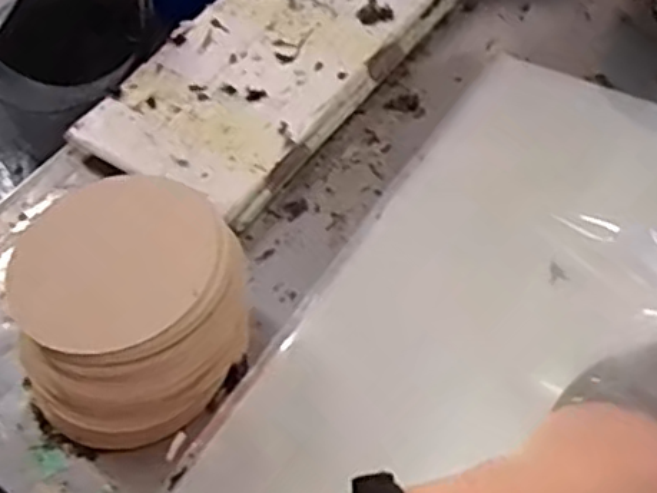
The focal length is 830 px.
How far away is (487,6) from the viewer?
2.614 ft

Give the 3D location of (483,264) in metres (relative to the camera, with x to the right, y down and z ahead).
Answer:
(0.110, 0.013, 0.594)

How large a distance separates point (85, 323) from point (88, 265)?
0.04m

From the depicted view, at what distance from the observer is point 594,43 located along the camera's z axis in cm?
76.1

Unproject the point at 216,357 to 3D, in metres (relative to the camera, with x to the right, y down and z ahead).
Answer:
(-0.072, 0.071, 0.533)

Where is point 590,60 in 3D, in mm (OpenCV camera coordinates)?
(233, -165, 742)

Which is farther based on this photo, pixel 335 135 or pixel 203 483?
pixel 335 135

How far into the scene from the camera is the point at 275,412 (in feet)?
1.81

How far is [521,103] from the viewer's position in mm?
697

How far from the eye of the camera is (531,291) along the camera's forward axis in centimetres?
57.0

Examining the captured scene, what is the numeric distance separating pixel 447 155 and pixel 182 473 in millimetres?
316

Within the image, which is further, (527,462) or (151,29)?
(151,29)

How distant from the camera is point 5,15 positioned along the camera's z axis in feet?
2.85

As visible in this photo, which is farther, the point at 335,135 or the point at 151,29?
the point at 151,29

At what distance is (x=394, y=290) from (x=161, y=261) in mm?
166

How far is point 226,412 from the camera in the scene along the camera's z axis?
56.1 cm

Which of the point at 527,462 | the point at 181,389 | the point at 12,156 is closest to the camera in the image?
the point at 527,462

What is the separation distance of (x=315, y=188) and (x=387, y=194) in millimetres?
60

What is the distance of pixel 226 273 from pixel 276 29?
31.4 centimetres

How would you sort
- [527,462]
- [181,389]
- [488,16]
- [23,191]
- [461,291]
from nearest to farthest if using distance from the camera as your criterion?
[527,462], [181,389], [461,291], [23,191], [488,16]

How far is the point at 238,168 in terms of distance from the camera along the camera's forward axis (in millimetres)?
669

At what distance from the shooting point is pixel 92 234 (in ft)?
1.80

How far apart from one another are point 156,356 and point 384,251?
0.626ft
